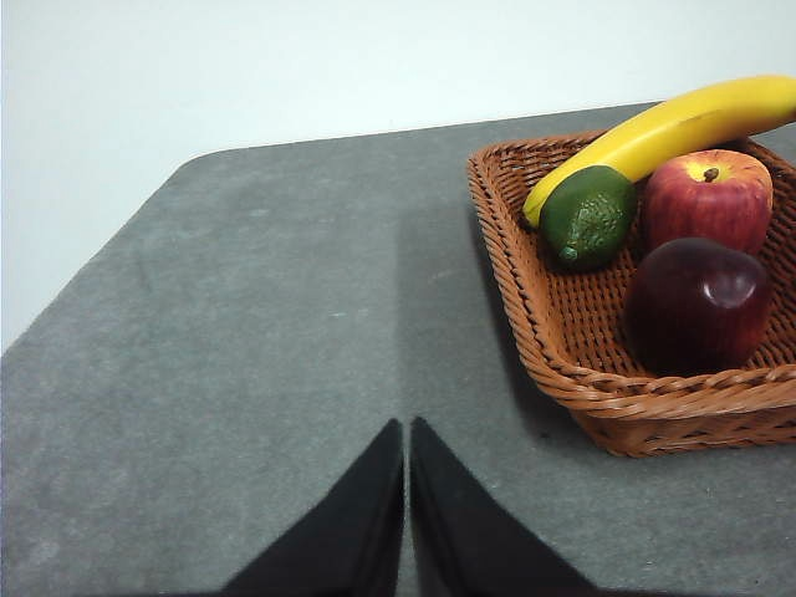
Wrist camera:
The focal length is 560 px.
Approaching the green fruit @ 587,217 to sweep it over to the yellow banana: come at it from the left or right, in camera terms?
left
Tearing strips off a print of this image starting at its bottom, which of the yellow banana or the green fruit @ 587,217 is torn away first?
the green fruit
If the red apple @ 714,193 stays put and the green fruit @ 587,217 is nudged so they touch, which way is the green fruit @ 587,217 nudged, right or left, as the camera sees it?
right
